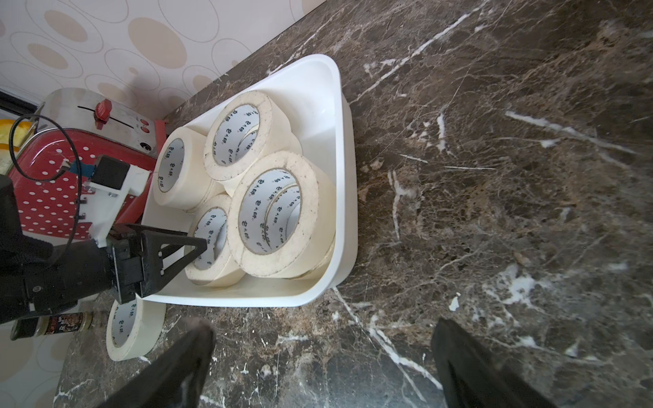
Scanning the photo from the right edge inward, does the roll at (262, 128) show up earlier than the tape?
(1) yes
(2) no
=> (1) yes
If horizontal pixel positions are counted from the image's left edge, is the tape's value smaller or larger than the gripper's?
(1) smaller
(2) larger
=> (1) smaller
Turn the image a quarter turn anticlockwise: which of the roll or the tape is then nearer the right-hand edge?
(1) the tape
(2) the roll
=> (1) the tape
